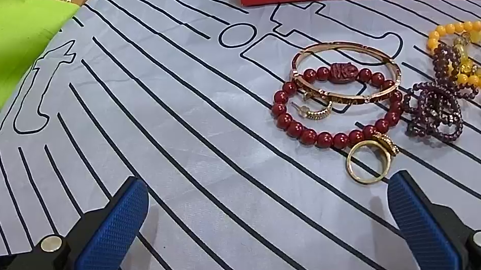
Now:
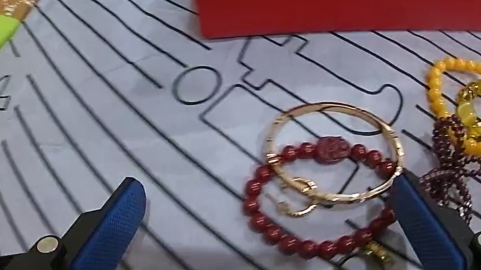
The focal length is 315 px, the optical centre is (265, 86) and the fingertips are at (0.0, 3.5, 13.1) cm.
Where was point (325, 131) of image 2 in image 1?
[338, 61]
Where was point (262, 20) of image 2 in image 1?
out of view
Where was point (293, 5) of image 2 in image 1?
out of view
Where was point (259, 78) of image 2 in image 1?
[286, 29]
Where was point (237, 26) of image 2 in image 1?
out of view
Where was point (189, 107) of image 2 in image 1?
[231, 49]
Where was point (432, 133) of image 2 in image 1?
[429, 67]
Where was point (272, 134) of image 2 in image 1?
[296, 63]
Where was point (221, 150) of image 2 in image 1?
[257, 75]
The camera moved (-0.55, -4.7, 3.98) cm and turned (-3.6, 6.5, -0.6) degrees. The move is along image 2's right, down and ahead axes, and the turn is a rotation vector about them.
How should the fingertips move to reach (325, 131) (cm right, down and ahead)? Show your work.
Match in image 1: (338, 61)
Lens distortion: small
Corrected for the turn = (338, 61) rotated by (3.6, -6.5, 0.6) degrees = (302, 42)
Shift in y = 42 - 131 = -89 px
Pixels from centre = 42 - 86 = -44 px
Depth = (focal length × move down - pixels from centre × move ahead) / shift = (315 × (-4.7) - (-44) × 3.98) / (-89) = (-1480.5 - (-175.12)) / (-89) = -1305.38 / (-89) = 14.7 cm
Right of the camera = (x - centre x) × depth / focal length = (325 - 265) × 14.7 / 315 = 2.8 cm
Down from the camera = (y - centre y) × depth / focal length = (131 - 86) × 14.7 / 315 = 2.1 cm
From the fingertips = (right, down, depth) - fingertips = (2.8, 2.1, 14.7) - (0.0, 3.5, 13.1) = (2.8, -1.4, 1.6) cm
Between the fingers? no
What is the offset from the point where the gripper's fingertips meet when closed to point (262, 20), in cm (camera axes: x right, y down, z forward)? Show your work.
Match in image 1: out of view, so can't triangulate
Depth by eye ≈ 17.8 cm
Right of the camera = (x - centre x) × depth / focal length = (262 - 265) × 17.8 / 315 = -0.2 cm
Down from the camera = (y - centre y) × depth / focal length = (20 - 86) × 17.8 / 315 = -3.7 cm
From the fingertips = (right, down, depth) - fingertips = (-0.2, -3.7, 17.8) - (0.0, 3.5, 13.1) = (-0.2, -7.2, 4.7) cm
Between the fingers? no
